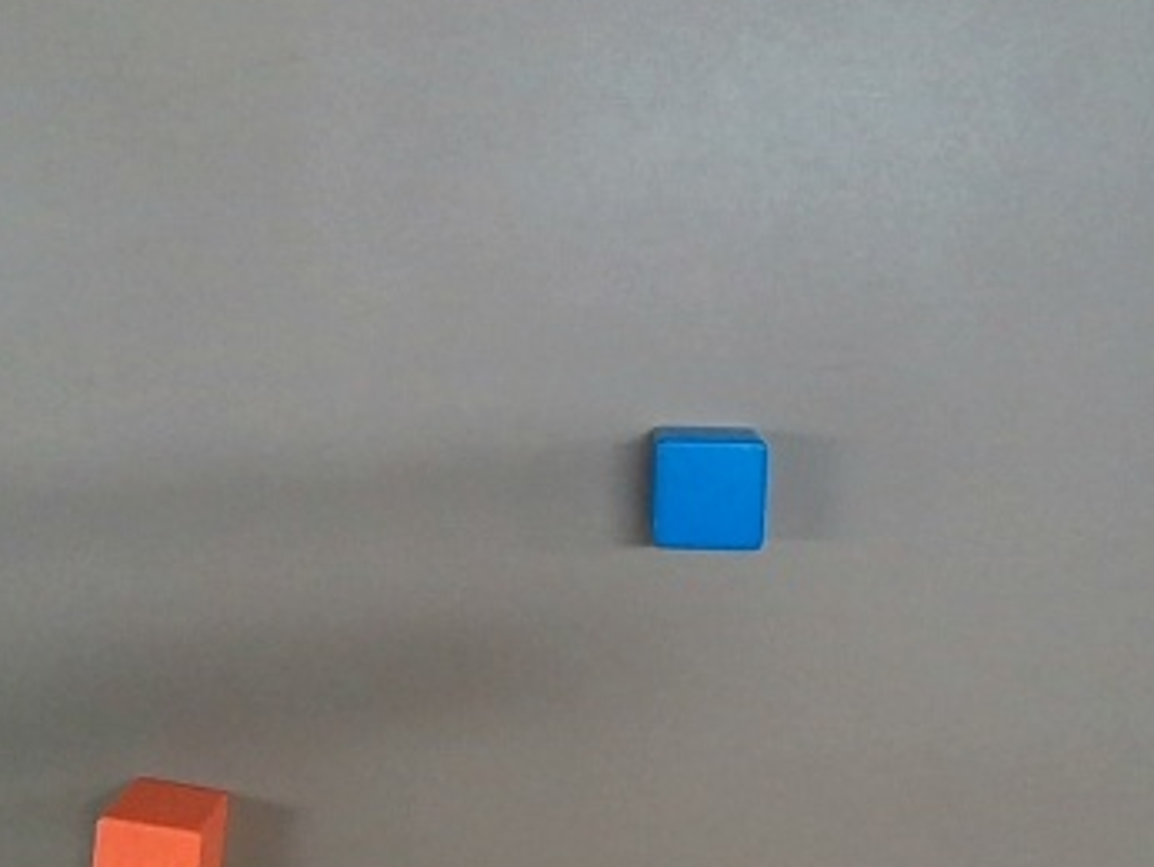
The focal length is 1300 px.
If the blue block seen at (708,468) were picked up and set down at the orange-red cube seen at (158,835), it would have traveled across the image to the left.
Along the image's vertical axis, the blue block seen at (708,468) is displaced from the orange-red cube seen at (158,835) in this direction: up.
